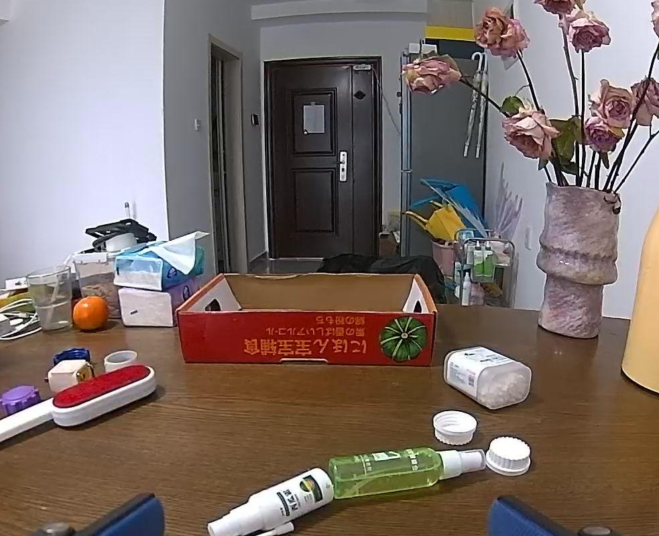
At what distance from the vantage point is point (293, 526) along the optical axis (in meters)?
0.321

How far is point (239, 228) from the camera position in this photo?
4.421 metres

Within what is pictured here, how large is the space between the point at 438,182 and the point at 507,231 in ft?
2.230

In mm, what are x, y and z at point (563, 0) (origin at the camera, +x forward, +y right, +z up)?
(547, 302, 377)

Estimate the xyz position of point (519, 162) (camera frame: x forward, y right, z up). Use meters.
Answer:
(2.282, 0.910, 0.546)

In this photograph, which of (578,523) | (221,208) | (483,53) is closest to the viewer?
(578,523)

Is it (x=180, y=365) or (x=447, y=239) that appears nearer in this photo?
(x=180, y=365)

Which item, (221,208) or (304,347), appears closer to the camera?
(304,347)

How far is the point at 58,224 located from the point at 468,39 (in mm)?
3083

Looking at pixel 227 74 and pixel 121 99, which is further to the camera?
pixel 227 74

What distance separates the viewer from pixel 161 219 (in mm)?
3079

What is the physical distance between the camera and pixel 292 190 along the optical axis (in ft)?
17.057

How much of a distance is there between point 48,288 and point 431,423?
27.29 inches

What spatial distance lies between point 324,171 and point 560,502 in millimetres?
4940

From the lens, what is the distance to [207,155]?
373.9 cm

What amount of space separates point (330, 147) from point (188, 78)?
6.740 ft

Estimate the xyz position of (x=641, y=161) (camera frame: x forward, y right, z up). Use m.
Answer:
(1.005, 0.729, 0.295)

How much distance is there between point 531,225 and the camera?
2.046 metres

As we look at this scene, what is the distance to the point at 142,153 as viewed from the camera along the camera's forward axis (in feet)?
9.854

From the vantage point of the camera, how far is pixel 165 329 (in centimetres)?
78.8

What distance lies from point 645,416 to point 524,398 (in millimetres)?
155

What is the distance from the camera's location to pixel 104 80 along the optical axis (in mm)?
2919

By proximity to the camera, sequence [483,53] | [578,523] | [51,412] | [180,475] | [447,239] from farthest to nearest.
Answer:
1. [483,53]
2. [447,239]
3. [51,412]
4. [180,475]
5. [578,523]
